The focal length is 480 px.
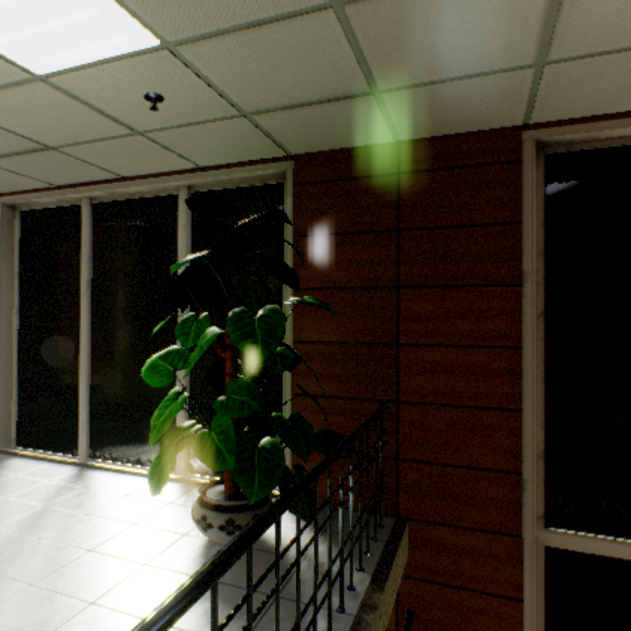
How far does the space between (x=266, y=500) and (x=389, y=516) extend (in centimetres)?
120

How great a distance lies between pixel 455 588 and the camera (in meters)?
4.10

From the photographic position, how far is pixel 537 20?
101 inches

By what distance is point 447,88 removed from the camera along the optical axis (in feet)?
10.8

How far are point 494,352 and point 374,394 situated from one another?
1055 millimetres

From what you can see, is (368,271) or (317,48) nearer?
(317,48)

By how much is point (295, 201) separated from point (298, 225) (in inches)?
9.3

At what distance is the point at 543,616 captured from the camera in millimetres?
4054

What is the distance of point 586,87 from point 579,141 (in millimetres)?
735

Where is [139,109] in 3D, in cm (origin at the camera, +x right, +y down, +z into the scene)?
(-133, -155, 350)

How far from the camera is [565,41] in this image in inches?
109

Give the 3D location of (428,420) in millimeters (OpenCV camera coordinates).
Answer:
(947, 898, 4178)

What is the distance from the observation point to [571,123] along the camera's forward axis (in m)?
3.87

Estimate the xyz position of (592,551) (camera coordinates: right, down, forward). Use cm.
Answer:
(216, 185, 395)

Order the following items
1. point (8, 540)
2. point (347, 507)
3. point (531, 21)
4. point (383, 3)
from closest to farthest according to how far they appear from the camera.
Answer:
point (383, 3)
point (531, 21)
point (8, 540)
point (347, 507)

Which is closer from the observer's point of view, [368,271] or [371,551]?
[371,551]

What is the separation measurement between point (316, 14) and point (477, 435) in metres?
3.28

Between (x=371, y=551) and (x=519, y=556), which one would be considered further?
(x=519, y=556)

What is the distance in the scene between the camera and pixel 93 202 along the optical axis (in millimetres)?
5548

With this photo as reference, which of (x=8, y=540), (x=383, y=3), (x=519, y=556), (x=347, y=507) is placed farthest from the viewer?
(x=347, y=507)

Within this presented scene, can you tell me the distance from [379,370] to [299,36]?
8.89 feet

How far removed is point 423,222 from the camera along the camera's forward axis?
13.8ft

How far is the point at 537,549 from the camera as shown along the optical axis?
4.07 m
